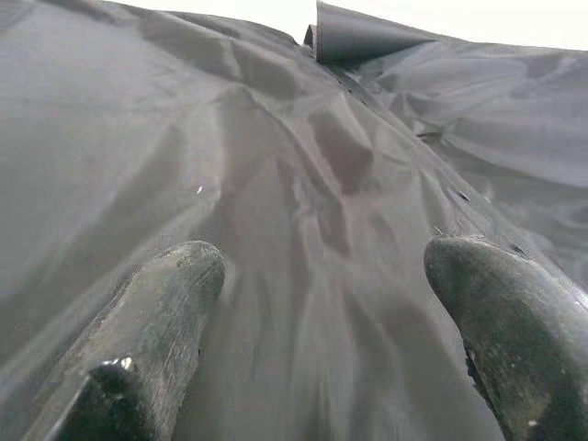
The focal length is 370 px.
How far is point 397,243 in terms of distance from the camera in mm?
146

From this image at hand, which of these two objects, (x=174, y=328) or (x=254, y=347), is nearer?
(x=174, y=328)

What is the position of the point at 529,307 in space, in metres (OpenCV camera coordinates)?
(0.042, 0.016, 0.066)

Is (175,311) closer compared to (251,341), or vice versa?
(175,311)

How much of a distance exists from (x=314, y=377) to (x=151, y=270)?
67mm

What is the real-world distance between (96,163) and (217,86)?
0.10 metres

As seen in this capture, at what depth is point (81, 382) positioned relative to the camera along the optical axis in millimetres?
53

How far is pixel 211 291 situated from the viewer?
8.6cm

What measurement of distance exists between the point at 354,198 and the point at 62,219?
0.12 meters

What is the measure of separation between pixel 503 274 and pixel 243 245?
92mm

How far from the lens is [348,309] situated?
0.415 ft

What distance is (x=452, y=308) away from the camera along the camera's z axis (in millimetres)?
90

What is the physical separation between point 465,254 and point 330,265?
6.2 cm

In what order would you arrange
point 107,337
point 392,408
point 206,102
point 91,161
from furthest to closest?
1. point 206,102
2. point 91,161
3. point 392,408
4. point 107,337

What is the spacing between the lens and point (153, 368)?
0.06 m

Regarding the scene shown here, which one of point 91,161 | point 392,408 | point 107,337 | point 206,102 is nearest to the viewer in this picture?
point 107,337

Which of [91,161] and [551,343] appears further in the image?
[91,161]

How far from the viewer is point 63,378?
55 mm

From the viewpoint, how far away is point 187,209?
14.8cm

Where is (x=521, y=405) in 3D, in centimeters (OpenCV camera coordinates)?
(3.9, 3.3, 6.4)

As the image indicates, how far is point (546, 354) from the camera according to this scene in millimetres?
61

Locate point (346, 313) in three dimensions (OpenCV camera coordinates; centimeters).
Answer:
(1.8, 3.3, 12.5)
